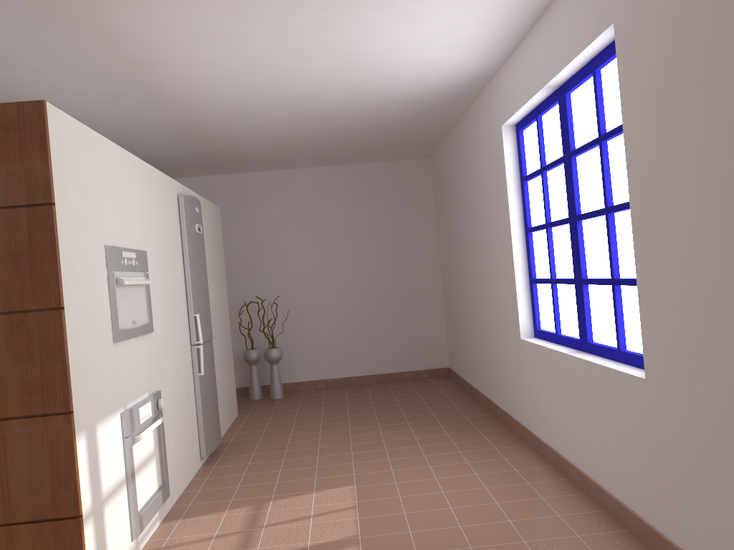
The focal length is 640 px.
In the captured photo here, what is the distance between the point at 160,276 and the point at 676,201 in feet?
9.32

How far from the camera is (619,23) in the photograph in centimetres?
249

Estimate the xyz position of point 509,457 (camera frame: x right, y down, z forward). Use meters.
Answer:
(0.89, 1.15, 3.99)

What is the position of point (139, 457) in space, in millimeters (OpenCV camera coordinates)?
(-1119, 897, 3125)

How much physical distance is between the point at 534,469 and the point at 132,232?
263 cm

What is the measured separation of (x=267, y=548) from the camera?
9.65 ft

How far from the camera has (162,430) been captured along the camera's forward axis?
350 cm

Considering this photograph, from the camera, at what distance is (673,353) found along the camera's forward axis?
2308 mm

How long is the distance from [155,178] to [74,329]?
5.30 ft

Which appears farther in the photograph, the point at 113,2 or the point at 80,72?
the point at 80,72

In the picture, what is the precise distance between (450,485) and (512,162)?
2115 millimetres

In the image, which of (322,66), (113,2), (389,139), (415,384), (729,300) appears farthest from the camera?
(415,384)

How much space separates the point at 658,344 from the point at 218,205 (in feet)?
18.3

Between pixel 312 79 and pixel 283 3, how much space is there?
1.13 metres

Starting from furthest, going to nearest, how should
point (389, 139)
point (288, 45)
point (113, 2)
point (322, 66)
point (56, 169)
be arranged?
point (389, 139) > point (322, 66) > point (288, 45) > point (113, 2) > point (56, 169)

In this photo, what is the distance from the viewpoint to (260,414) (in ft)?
19.8

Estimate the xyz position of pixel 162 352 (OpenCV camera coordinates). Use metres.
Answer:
(-1.20, 0.46, 3.72)

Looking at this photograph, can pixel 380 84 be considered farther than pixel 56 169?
Yes

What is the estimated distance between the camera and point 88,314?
2.67 meters

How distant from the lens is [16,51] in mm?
3183

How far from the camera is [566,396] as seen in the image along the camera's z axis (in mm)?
3466

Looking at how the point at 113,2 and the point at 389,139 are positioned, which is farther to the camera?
the point at 389,139

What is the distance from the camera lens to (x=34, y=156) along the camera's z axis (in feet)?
7.95
